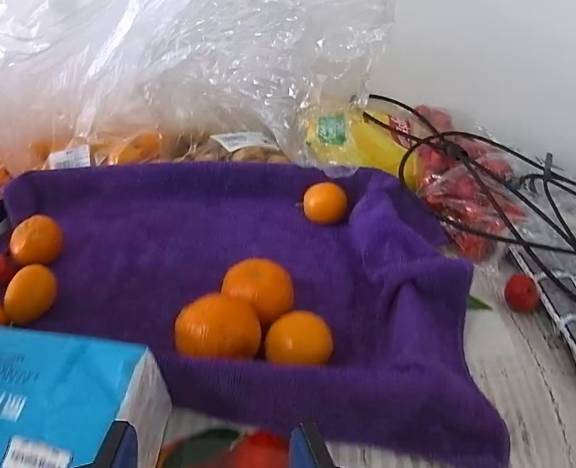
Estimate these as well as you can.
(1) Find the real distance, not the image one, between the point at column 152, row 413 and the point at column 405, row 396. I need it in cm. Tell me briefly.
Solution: Somewhere around 11.2cm.
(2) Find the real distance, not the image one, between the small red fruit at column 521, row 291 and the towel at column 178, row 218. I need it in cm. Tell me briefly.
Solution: Somewhere around 26.7cm.
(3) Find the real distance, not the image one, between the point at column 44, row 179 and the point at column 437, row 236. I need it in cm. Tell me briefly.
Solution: Somewhere around 34.5cm.
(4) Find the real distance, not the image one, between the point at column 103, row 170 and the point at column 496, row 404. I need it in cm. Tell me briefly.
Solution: Somewhere around 35.2cm.
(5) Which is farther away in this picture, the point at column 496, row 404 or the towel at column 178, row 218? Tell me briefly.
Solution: That would be the towel at column 178, row 218.
